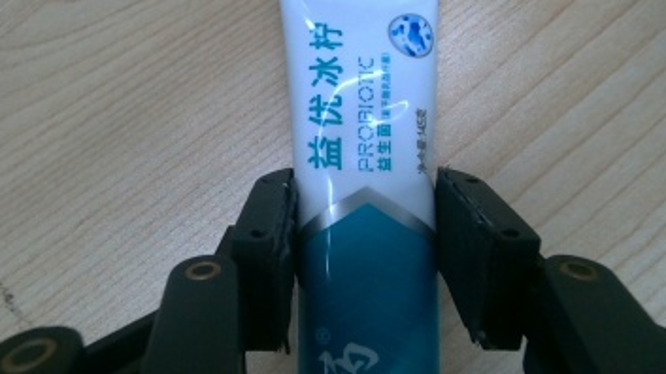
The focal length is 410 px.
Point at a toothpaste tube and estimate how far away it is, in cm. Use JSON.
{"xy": [359, 10], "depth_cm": 9.0}
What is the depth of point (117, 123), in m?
0.120
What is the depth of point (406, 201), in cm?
8.3
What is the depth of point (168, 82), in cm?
12.0
